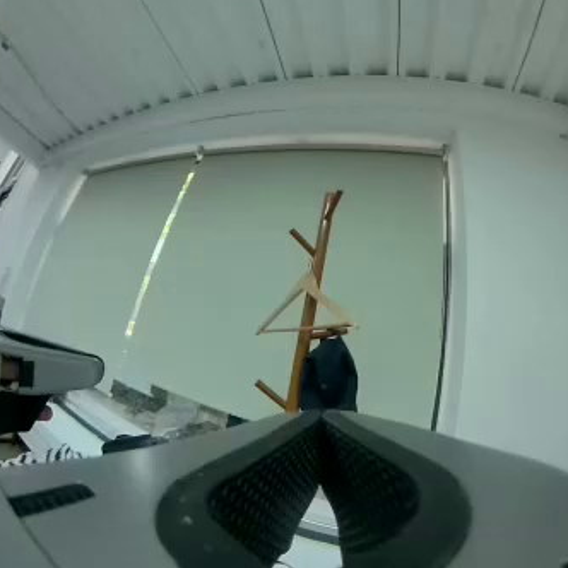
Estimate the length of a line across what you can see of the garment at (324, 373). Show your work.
True size ≈ 12.6 cm
Edges: (301, 373), (356, 373)
Size in the image = 356 - 301 = 55 px
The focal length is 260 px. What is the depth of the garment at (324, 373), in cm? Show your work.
Distance = focal length · true size / size in the image = 260 · 12.6 / 55 = 59.6 cm
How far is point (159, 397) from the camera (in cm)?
132.6
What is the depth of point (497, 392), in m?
0.815
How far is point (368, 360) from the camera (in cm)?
115.9
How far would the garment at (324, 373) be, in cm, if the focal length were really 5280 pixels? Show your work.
Distance = focal length · true size / size in the image = 5280 · 12.6 / 55 = 1209.6 cm
